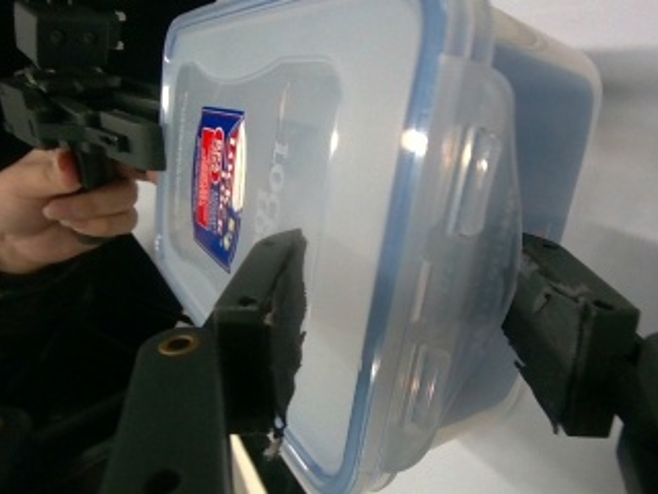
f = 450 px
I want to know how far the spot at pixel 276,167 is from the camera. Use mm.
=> ~126 mm
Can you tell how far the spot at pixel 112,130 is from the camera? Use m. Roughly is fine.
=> ~0.24 m
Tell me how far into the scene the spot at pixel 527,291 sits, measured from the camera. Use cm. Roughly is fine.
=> ~8 cm
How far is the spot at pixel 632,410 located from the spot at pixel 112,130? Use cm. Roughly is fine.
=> ~25 cm
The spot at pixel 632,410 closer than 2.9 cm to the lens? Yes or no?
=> no
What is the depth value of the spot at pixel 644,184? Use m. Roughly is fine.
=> ~0.13 m
